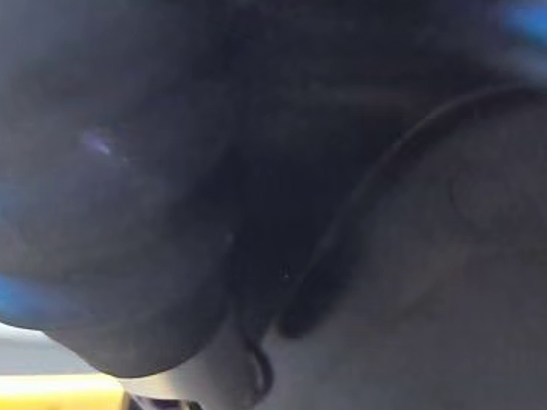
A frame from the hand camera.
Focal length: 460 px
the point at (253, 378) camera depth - 13.5 cm.
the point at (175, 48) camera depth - 6.9 cm.
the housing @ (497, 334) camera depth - 11.2 cm.
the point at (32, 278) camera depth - 6.2 cm.
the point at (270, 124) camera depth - 9.2 cm.
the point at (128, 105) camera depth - 6.8 cm.
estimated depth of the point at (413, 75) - 7.4 cm.
